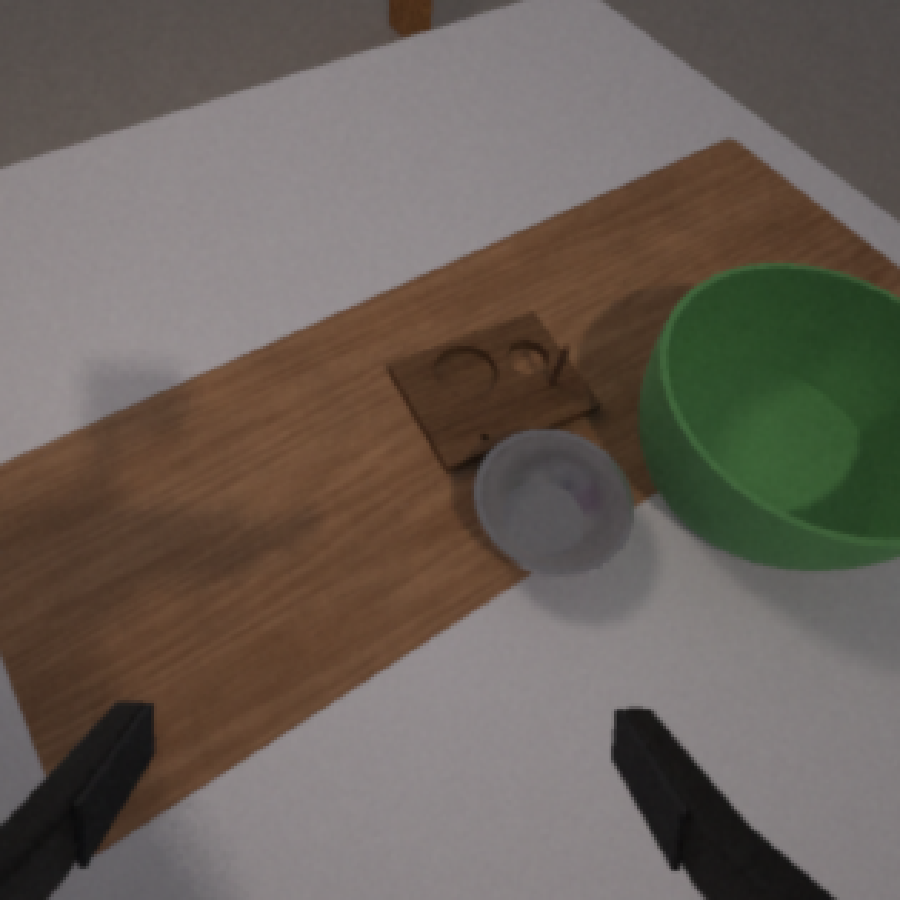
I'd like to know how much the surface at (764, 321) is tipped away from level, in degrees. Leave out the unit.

77

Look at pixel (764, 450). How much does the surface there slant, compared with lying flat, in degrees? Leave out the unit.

0

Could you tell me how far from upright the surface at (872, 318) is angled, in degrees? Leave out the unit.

4

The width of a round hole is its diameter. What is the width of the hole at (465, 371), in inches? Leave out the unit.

1.7

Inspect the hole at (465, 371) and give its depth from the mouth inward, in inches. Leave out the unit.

0.3

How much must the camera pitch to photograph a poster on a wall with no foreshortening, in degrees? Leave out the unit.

59

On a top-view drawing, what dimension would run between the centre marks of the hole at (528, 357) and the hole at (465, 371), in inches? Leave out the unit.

1.8

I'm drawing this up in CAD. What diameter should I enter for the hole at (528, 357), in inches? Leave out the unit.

1.1

